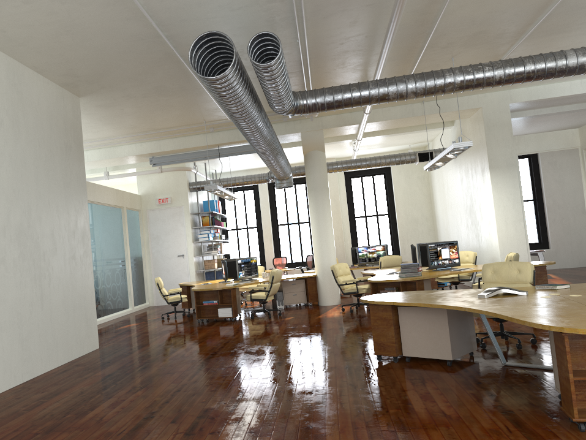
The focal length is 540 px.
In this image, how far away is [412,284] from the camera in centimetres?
1021

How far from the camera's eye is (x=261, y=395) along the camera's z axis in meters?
5.47

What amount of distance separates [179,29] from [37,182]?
298 cm

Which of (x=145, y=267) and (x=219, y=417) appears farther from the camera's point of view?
(x=145, y=267)

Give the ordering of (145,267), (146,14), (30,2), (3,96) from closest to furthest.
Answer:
(30,2) < (146,14) < (3,96) < (145,267)

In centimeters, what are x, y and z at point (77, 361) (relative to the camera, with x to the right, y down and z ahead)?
(-324, 216, 780)

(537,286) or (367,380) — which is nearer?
(367,380)

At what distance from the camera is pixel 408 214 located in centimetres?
1979

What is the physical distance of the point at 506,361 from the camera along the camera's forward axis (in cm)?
635

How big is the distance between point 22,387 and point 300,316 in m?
6.30

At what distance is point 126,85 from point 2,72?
95.5 inches

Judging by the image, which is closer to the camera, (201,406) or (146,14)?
(201,406)

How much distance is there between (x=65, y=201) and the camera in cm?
823

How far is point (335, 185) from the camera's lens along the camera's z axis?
19.8 m

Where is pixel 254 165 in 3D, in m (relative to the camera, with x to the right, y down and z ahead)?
(-1.37, -1.92, 19.37)

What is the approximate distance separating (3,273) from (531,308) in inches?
227

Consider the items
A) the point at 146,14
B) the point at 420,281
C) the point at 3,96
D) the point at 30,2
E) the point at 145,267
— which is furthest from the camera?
the point at 145,267

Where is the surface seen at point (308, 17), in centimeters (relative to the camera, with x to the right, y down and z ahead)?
(19, -266, 734)

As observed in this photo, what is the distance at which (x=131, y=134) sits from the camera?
12.4 meters

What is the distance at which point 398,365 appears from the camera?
21.4 feet

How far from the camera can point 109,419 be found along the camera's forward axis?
15.8ft

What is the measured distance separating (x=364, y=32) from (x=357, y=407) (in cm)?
544

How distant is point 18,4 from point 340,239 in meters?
15.1
